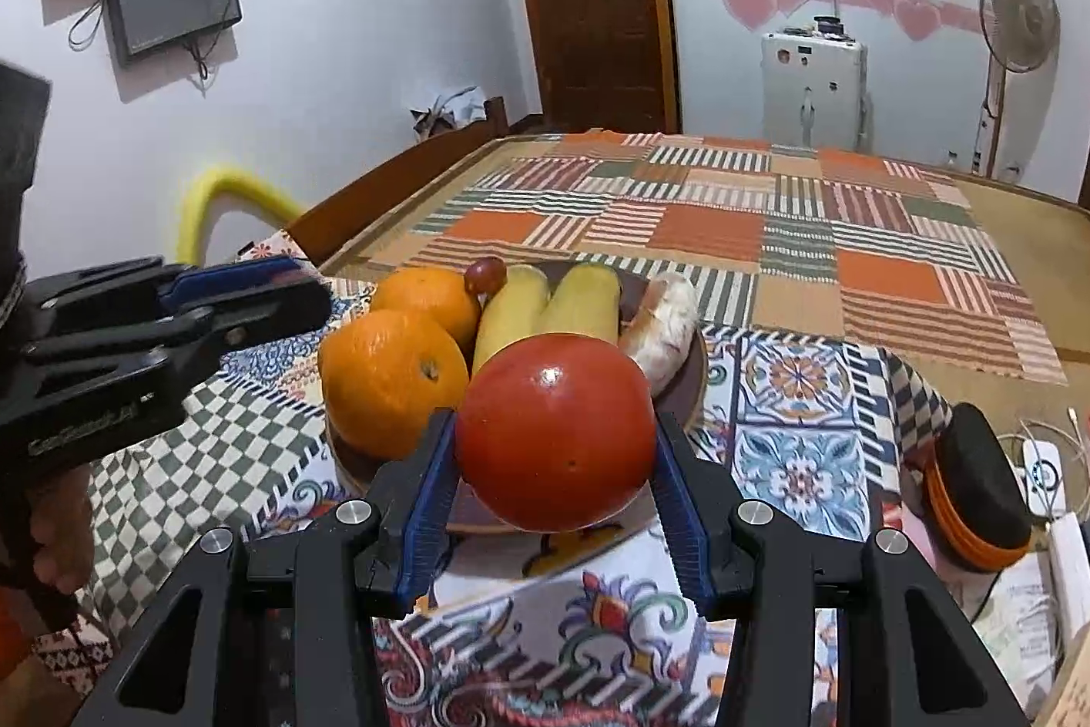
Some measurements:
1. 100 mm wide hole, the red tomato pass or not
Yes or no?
Yes
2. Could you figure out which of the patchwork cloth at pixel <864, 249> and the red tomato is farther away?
The patchwork cloth
